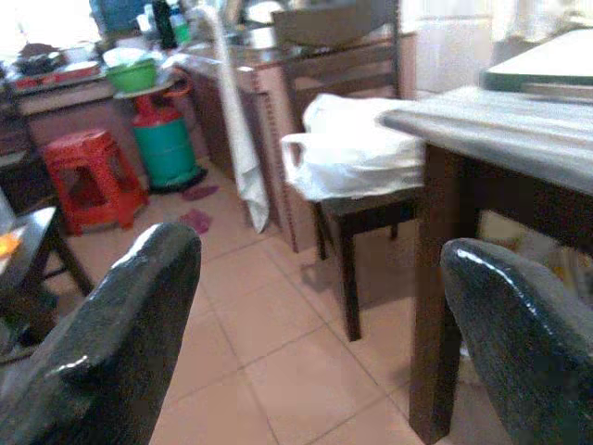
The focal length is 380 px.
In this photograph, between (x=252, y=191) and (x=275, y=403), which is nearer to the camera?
(x=275, y=403)

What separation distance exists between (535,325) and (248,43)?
3.891 ft

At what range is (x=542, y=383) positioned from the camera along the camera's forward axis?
0.210 ft

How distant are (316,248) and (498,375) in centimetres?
137.8

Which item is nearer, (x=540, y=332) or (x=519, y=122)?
(x=540, y=332)

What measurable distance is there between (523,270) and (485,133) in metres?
0.333

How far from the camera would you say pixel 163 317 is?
0.242 ft

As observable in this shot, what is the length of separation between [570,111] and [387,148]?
481mm

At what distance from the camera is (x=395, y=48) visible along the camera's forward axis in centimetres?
112.8

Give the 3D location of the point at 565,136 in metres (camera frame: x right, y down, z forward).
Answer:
(0.235, -0.074, 0.331)

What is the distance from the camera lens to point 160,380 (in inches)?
2.92

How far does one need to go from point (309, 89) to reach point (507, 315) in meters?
1.130

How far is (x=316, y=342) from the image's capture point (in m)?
1.100

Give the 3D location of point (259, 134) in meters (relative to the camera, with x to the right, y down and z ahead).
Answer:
(-0.135, -0.289, 1.280)

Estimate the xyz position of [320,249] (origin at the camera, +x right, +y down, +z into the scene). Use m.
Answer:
(0.073, 0.106, 1.362)

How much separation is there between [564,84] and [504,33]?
63.4 cm

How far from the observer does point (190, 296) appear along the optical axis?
0.094 m

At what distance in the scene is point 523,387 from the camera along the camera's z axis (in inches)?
2.71

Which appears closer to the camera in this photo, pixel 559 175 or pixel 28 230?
pixel 559 175

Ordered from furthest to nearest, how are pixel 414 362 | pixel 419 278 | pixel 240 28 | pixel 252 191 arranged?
pixel 252 191, pixel 240 28, pixel 414 362, pixel 419 278

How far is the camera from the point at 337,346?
107.6 centimetres

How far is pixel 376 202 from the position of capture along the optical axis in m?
0.884

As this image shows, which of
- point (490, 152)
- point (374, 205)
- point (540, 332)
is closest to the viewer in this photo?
point (540, 332)
